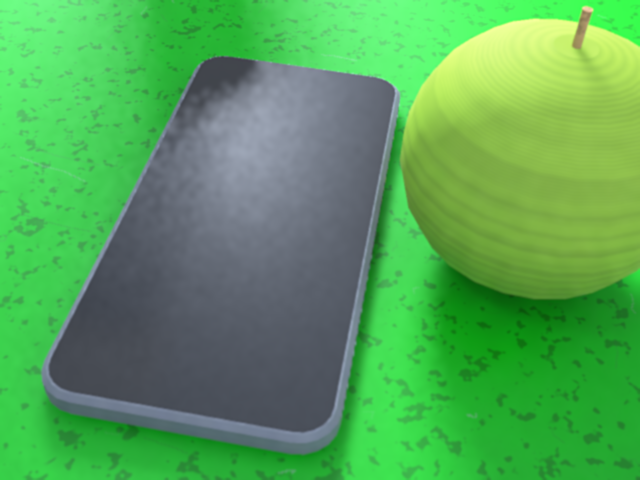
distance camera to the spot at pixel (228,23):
344 millimetres
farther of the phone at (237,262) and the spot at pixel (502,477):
the phone at (237,262)
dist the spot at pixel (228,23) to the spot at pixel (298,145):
95 millimetres
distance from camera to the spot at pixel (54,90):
304 millimetres
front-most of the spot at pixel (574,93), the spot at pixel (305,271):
the spot at pixel (574,93)
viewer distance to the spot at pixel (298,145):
275 millimetres
